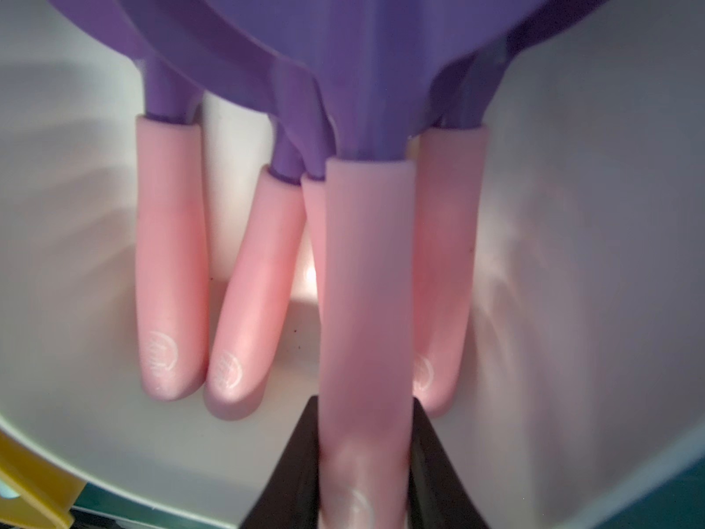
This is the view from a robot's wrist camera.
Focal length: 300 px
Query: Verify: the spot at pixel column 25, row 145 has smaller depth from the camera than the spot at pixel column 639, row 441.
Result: no
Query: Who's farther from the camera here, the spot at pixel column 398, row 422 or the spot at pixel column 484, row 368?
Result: spot at pixel column 484, row 368
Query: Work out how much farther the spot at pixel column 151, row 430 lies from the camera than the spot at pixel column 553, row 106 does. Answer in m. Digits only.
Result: 0.042
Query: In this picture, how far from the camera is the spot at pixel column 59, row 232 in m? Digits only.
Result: 0.092
